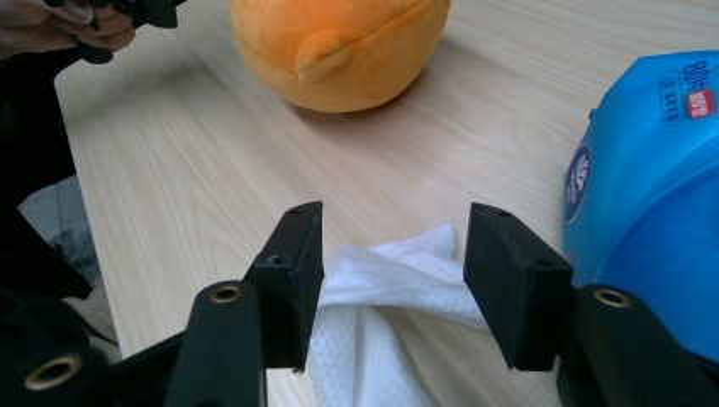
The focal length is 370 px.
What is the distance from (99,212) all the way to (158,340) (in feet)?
0.426

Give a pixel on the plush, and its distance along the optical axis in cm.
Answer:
[339, 51], 19.4 cm

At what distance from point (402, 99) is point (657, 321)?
217mm

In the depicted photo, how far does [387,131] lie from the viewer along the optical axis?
0.241 meters

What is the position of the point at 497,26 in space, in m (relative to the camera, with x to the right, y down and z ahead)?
(0.106, -0.136, 0.281)

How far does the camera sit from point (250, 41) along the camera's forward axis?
208 mm

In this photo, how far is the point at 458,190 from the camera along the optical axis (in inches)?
7.84

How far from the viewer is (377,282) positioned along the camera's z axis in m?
0.141

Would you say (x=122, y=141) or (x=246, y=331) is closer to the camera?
(x=246, y=331)

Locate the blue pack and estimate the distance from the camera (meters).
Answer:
(652, 221), 0.099 meters

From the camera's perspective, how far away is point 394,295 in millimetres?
137

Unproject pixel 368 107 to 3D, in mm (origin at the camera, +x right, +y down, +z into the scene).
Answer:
(6, -61, 236)

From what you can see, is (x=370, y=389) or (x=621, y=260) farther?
(x=370, y=389)

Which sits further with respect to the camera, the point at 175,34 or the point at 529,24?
the point at 175,34

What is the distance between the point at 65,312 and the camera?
0.313 metres

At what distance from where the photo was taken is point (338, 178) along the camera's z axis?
22.7cm

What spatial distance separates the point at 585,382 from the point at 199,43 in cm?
44.6

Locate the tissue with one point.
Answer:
(382,284)

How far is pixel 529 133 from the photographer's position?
0.211 metres

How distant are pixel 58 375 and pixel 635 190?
13.8cm
